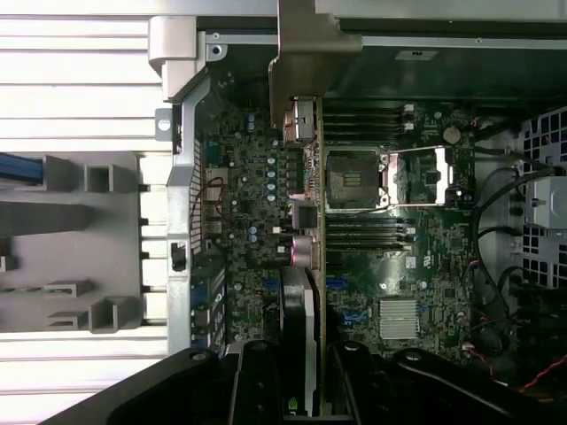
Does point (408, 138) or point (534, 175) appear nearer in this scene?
point (534, 175)

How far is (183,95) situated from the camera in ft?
0.830

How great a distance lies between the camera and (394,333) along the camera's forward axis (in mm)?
392

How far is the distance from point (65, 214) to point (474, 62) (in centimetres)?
41.2

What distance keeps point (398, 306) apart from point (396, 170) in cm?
15.3

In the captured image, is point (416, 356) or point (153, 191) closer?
point (416, 356)

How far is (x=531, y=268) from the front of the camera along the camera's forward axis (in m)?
0.394

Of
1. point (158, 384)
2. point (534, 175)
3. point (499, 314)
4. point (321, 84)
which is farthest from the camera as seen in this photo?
point (499, 314)

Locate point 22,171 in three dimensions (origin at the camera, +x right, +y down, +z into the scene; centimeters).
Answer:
(-25.4, -4.4, 33.7)

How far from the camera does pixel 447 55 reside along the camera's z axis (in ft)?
0.872

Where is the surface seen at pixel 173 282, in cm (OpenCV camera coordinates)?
(-7.6, 4.6, 24.2)

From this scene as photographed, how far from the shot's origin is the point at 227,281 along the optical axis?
0.392 metres

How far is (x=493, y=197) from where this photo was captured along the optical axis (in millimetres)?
359

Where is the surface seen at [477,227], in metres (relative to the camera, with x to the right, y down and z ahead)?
(0.220, 0.012, 0.391)

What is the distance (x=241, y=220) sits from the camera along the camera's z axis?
390 mm

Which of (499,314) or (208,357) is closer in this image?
(208,357)

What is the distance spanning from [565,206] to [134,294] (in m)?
0.455

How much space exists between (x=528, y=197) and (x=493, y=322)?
15.1 centimetres

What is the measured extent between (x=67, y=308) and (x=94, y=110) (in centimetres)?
23.3

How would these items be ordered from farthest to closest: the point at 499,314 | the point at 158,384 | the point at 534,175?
the point at 499,314, the point at 534,175, the point at 158,384

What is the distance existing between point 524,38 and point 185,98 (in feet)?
0.816

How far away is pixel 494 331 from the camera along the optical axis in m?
0.390

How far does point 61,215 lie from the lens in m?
0.359
